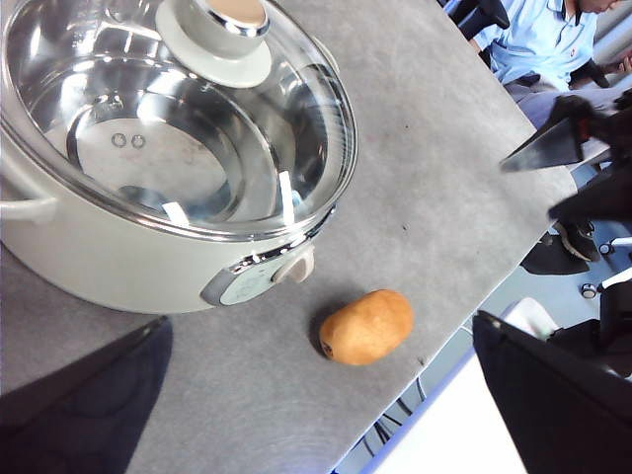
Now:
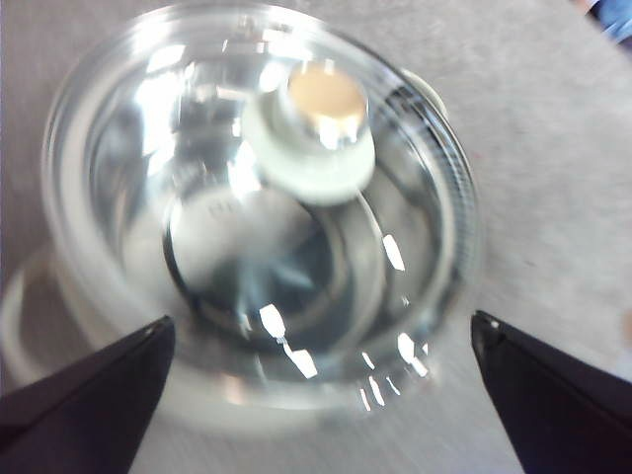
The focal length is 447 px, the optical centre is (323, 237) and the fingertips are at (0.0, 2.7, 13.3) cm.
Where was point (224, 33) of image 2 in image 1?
out of view
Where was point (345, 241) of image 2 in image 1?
[245, 182]
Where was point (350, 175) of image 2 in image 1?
[248, 72]
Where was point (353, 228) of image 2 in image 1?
[253, 168]
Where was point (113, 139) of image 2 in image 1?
[36, 33]
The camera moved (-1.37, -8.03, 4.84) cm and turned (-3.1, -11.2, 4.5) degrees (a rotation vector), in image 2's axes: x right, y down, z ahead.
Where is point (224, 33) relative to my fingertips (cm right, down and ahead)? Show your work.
Match in image 1: out of view, so can't triangulate
Depth by eye: about 28.4 cm
Right of the camera = (x - centre x) * depth / focal length = (224 - 323) * 28.4 / 447 = -6.3 cm
Down from the camera = (y - centre y) * depth / focal length = (33 - 237) * 28.4 / 447 = -13.0 cm
Offset = (right, down, depth) - fingertips = (-6.3, -13.0, 28.4) - (0.0, 2.7, 13.3) = (-6.3, -15.7, 15.1) cm
Between the fingers? no
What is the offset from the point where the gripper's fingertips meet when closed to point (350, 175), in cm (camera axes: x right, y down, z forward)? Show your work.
Match in image 1: (248, 72)
Lens distortion: small
With the camera's turn undone = (248, 72) rotated by (3.1, 11.2, -4.5) degrees = (322, 50)
Disparity in y = 50 - 175 = -125 px
Pixels from centre = 50 - 237 = -187 px
Depth = (focal length * move down - pixels from centre * move ahead) / disparity = (447 * (-8.03) - (-187) * 4.84) / (-125) = (-3589.41 - (-905.08)) / (-125) = -2684.33 / (-125) = 21.5 cm
Right of the camera = (x - centre x) * depth / focal length = (350 - 323) * 21.5 / 447 = 1.3 cm
Down from the camera = (y - centre y) * depth / focal length = (175 - 237) * 21.5 / 447 = -3.0 cm
Offset = (right, down, depth) - fingertips = (1.3, -3.0, 21.5) - (0.0, 2.7, 13.3) = (1.3, -5.7, 8.2) cm
Between the fingers? no
